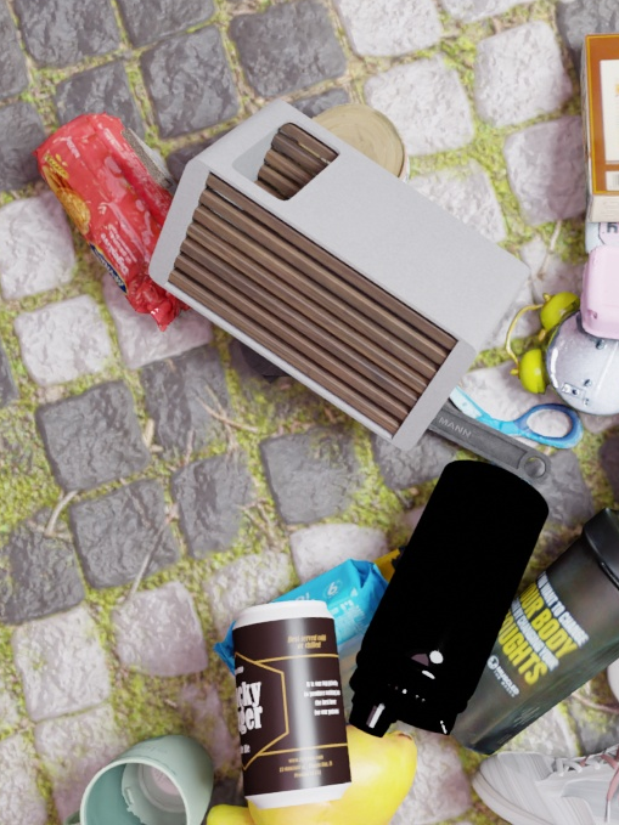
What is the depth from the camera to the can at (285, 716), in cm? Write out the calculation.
Edge pixels: (279, 602), (300, 805)
Real size across the view ≈ 13.8 cm
Size in the image = √((300 − 279)² + (805 − 602)²) = 204 px
Focal length ≈ 1120 px
Depth = focal length × real size ÷ size in the image = 1120 × 13.8 ÷ 204 = 75.8 cm
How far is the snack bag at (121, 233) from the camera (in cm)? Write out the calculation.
Edge pixels: (59, 128), (186, 307)
Real size across the view ≈ 17.2 cm
Size in the image = √((186 − 59)² + (307 − 128)²) = 219 px
Depth = focal length × real size ÷ size in the image = 1120 × 17.2 ÷ 219 = 88.0 cm
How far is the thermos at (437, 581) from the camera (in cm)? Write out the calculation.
Edge pixels: (496, 465), (381, 737)
Real size across the view ≈ 21.0 cm
Size in the image = √((496 − 381)² + (737 − 465)²) = 295 px
Depth = focal length × real size ÷ size in the image = 1120 × 21.0 ÷ 295 = 79.7 cm
